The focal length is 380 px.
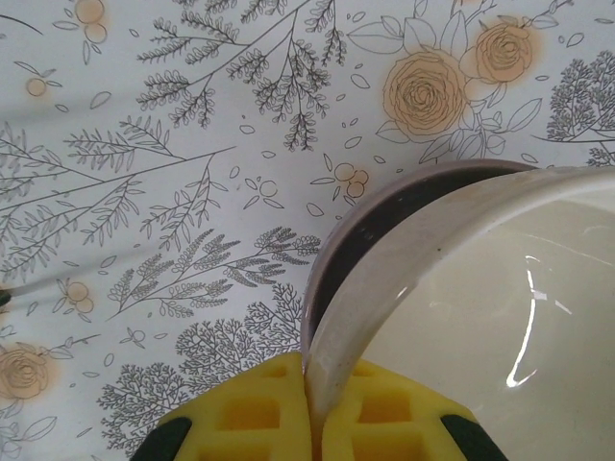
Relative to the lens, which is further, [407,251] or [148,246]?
[148,246]

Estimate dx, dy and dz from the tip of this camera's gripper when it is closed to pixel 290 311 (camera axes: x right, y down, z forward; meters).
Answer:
(-0.011, 0.005, 0.093)

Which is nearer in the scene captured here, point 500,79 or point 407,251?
point 407,251

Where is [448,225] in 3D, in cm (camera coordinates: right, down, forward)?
(2.7, -0.1, 7.2)

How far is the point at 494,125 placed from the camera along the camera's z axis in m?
0.18

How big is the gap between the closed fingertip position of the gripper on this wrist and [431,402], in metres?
0.03

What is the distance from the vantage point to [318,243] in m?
0.18

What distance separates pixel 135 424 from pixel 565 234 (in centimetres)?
21.0

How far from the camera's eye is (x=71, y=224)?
179mm

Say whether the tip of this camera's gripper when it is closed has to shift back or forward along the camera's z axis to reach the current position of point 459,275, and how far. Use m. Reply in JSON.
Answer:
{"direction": "forward", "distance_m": 0.024}

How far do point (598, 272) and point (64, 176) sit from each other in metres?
0.22

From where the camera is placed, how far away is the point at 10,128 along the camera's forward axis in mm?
173

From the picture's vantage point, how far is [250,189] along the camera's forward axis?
0.18 m

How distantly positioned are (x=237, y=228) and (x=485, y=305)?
0.369ft

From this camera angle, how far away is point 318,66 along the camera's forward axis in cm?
17.3

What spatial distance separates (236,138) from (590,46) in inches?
6.75

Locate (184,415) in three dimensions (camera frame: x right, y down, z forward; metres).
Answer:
(-0.022, 0.032, 0.064)

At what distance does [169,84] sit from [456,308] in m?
0.15

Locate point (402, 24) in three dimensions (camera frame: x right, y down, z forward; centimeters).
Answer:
(4.2, -9.5, 17.2)

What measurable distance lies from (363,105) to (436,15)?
52mm

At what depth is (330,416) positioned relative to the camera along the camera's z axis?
63 mm

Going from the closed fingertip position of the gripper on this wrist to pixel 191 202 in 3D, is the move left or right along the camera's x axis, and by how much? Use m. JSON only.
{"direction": "left", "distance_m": 0.058}

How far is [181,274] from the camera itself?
183mm

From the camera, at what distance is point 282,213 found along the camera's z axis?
0.18 meters
